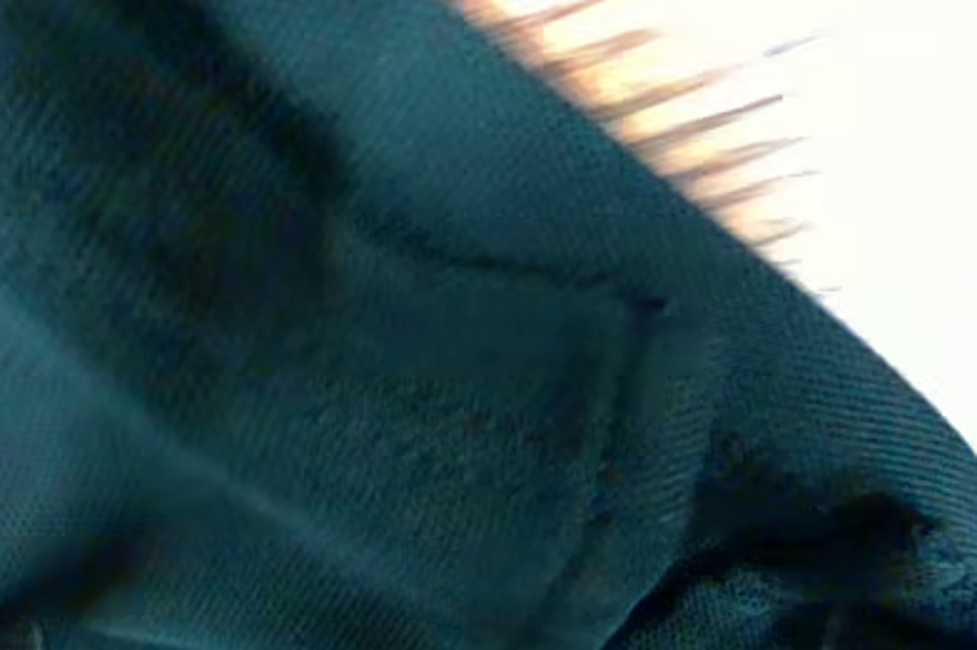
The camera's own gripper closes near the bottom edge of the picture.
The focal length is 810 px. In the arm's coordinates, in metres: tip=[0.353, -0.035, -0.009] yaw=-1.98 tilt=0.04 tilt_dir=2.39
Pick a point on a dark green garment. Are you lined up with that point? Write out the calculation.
Dark green garment: at (150, 232)
Where the gripper would land: (453, 640)
Error right in the picture ≈ -0.028 m
Error up in the picture ≈ 0.049 m
Picture right, in the arm's axes = (cos(yaw), sin(yaw)) = (cos(-1.98), sin(-1.98)) = (-0.398, -0.917)
Picture up, in the arm's axes = (-sin(yaw), cos(yaw)) = (0.917, -0.398)
Move = error right * picture right + error up * picture up = -0.028 * (-0.398, -0.917) + 0.049 * (0.917, -0.398) = (0.056, 0.006) m
Target = tip + move = (0.353, -0.035) + (0.056, 0.006) = (0.409, -0.029) m
Distance to move = sqrt(0.056^2 + 0.006^2) = 0.056 m
Lined up (within 0.02 m)? 0.056 >= 0.02, so no
